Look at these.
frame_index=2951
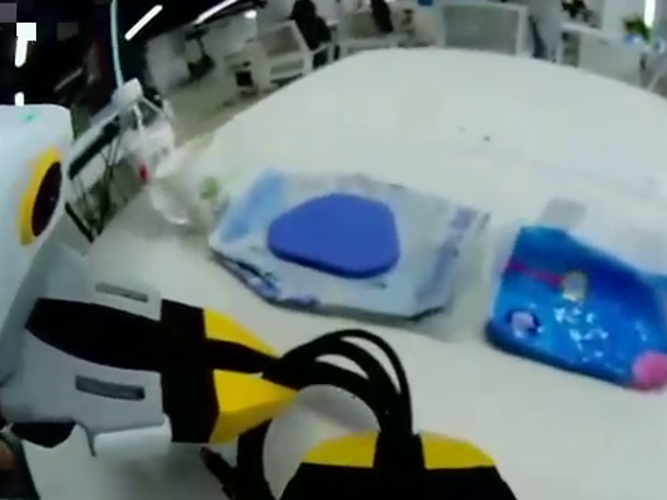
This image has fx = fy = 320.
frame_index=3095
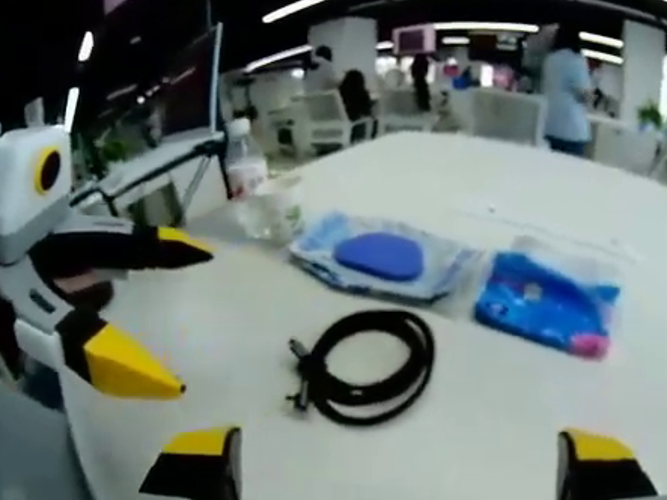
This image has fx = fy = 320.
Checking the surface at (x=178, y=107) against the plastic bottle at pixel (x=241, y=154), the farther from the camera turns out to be the surface at (x=178, y=107).
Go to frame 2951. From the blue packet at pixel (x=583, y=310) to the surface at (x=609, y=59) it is 2947 millimetres.
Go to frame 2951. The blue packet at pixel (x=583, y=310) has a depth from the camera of 140 millimetres.
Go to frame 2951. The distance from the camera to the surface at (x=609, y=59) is 1523 millimetres.
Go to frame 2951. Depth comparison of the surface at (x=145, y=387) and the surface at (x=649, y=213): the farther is the surface at (x=649, y=213).
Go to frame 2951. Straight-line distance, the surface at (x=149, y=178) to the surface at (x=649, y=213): 498 millimetres.
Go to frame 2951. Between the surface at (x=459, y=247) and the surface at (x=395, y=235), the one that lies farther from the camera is the surface at (x=395, y=235).
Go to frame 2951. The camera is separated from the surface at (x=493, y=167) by 275 millimetres.
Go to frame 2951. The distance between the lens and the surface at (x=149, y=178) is 297 millimetres.
